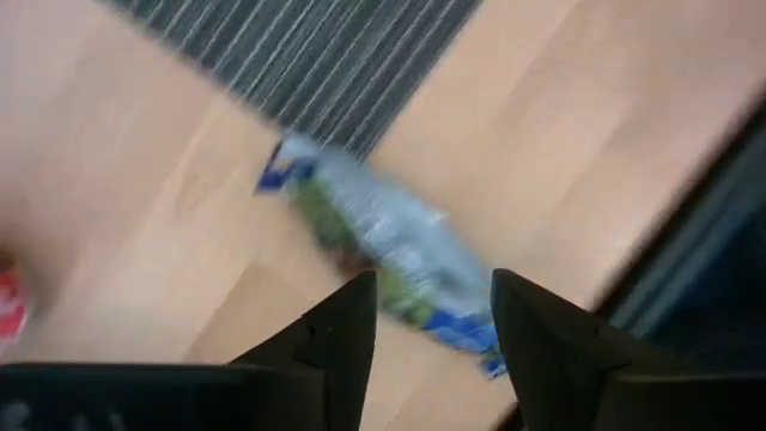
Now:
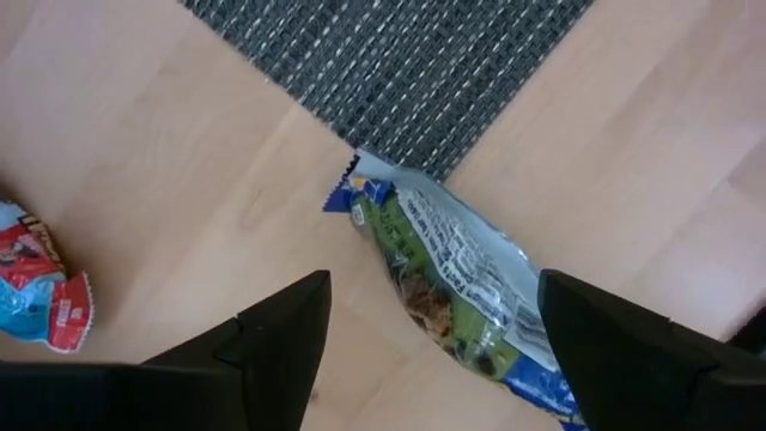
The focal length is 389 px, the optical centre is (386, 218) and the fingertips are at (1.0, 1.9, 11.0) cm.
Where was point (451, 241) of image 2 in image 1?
[373, 213]
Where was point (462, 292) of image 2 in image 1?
[385, 257]
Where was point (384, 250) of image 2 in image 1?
[314, 223]
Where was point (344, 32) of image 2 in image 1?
[266, 21]
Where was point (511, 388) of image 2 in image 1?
[430, 335]
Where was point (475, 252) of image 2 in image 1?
[394, 222]
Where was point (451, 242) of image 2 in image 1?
[373, 214]
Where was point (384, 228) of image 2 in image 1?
[312, 204]
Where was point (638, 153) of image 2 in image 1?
[531, 127]
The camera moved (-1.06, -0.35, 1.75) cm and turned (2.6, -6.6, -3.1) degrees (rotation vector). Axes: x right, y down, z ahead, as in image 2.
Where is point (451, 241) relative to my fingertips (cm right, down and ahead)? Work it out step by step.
Same point in image 1: (373, 213)
Lens distortion: small
Corrected for the turn = (373, 213) rotated by (-2.6, 6.6, 3.1) degrees = (418, 231)
Parallax in x = 418 − 451 = -33 px
Pixels from centre = 418 − 386 = 32 px
Depth = (focal length × move right − pixels from centre × move ahead) ÷ parallax = (389 × (-1.06) − 32 × 1.75) ÷ (-33) = (-412.34 − 56) ÷ (-33) = -468.34 ÷ (-33) = 14.2 cm
Right of the camera = (x − centre x) × depth ÷ focal length = (451 − 386) × 14.2 ÷ 389 = 2.4 cm
Down from the camera = (y − centre y) × depth ÷ focal length = (241 − 218) × 14.2 ÷ 389 = 0.8 cm
Offset = (right, down, depth) − fingertips = (2.4, 0.8, 14.2) − (1.0, 1.9, 11.0) = (1.4, -1.1, 3.2) cm
Would the fingertips close on that exact spot? no
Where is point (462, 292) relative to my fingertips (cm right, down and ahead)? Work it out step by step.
Same point in image 1: (385, 257)
Lens distortion: small
Corrected for the turn = (385, 257) rotated by (-2.6, 6.6, 3.1) degrees = (427, 276)
Parallax in x = 427 − 462 = -35 px
Pixels from centre = 427 − 386 = 41 px
Depth = (focal length × move right − pixels from centre × move ahead) ÷ parallax = (389 × (-1.06) − 41 × 1.75) ÷ (-35) = (-412.34 − 71.75) ÷ (-35) = -484.09 ÷ (-35) = 13.8 cm
Right of the camera = (x − centre x) × depth ÷ focal length = (462 − 386) × 13.8 ÷ 389 = 2.7 cm
Down from the camera = (y − centre y) × depth ÷ focal length = (292 − 218) × 13.8 ÷ 389 = 2.6 cm
Offset = (right, down, depth) − fingertips = (2.7, 2.6, 13.8) − (1.0, 1.9, 11.0) = (1.7, 0.7, 2.8) cm
Would the fingertips close on that exact spot? no
